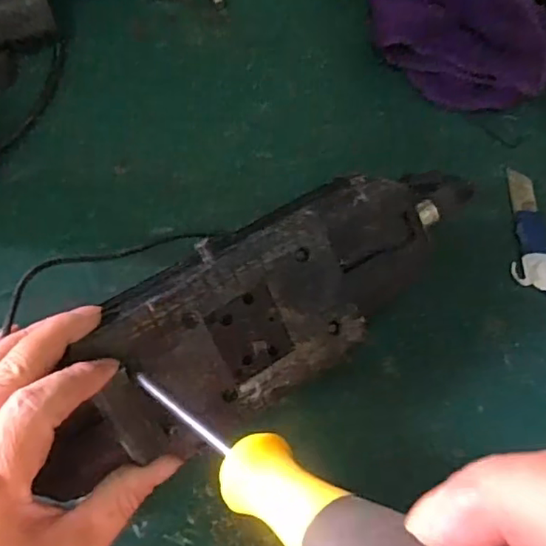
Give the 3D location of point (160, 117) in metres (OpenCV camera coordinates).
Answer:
(-0.086, -0.120, 0.432)

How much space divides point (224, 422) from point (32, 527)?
0.097 m

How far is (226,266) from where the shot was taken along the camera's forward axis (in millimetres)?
269

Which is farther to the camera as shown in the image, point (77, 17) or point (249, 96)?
point (77, 17)

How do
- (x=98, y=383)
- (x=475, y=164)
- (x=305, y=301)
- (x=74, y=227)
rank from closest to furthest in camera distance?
(x=98, y=383) → (x=305, y=301) → (x=74, y=227) → (x=475, y=164)

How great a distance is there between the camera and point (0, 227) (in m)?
0.375

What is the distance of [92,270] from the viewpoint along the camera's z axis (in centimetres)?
36.8

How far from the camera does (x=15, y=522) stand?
7.92 inches

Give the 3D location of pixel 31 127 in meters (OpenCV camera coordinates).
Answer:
(-0.179, -0.108, 0.419)

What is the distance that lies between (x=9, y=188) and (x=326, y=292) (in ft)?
0.788

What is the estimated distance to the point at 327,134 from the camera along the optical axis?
42.2cm

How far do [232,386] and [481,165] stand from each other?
265 millimetres

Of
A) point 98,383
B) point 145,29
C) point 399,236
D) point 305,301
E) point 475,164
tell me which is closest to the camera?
point 98,383

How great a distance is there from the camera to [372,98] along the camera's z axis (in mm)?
440

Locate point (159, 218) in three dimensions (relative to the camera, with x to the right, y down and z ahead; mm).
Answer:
(-77, -37, 385)

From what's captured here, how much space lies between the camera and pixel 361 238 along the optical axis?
0.316 metres

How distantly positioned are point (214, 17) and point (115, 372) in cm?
37.3

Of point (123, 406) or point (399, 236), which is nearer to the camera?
point (123, 406)

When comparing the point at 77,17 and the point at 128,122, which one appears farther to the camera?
the point at 77,17

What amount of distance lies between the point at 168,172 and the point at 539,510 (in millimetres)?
354

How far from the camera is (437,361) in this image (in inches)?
12.92

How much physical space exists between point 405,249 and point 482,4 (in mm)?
244

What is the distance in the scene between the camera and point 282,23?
49.3cm
